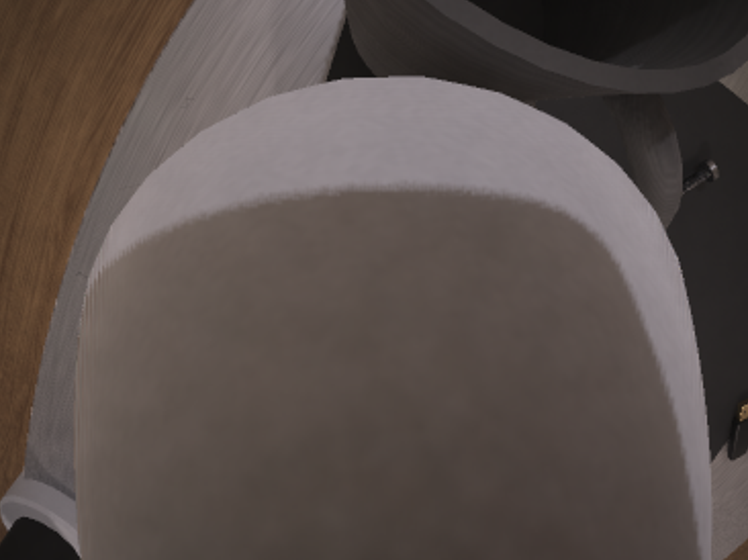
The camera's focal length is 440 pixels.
Camera view: the bolt left or right of the gripper?
Right.
Camera view: the mug left or right of the gripper?
Right.
Camera view: the bottle left or right of the gripper?
Left.
Camera view: the plug left or right of the gripper?
Right.
Camera view: pixel (137, 176) left or right of the gripper?
Left.
